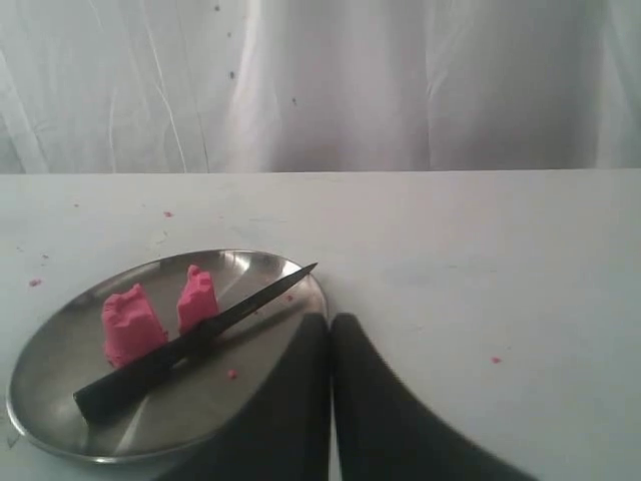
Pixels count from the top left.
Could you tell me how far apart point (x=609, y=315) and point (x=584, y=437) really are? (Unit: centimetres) approx 13.2 centimetres
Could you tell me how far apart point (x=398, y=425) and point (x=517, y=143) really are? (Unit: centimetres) approx 74.6 centimetres
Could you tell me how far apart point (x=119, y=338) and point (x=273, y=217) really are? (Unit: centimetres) approx 26.4 centimetres
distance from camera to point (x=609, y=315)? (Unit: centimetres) Somewhere near 39.9 centimetres.
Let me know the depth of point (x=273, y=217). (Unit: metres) The depth is 0.629 metres.
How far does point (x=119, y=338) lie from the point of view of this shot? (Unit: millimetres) Roughly 408 millimetres from the viewpoint.
